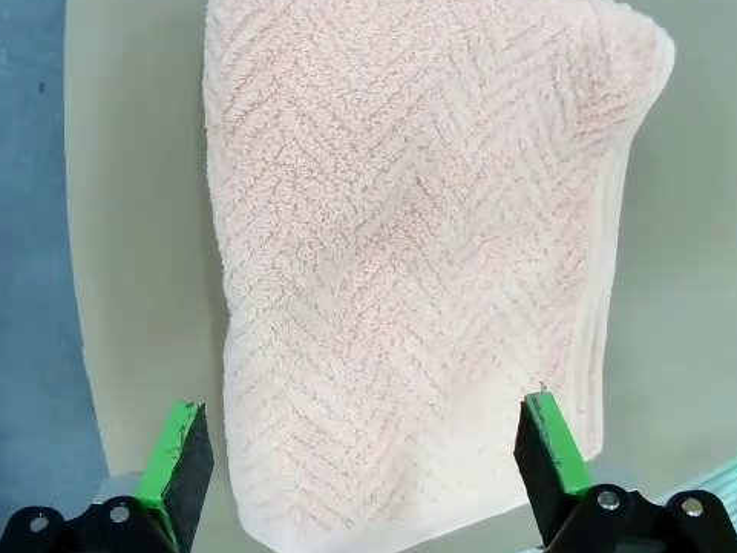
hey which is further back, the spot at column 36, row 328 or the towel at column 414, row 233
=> spot at column 36, row 328
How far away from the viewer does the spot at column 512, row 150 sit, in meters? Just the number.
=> 0.209
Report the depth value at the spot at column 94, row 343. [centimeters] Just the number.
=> 23.9
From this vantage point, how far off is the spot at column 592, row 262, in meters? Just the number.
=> 0.245
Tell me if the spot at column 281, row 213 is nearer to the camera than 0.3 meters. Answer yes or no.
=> Yes
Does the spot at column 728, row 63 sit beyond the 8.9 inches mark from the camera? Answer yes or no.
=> Yes
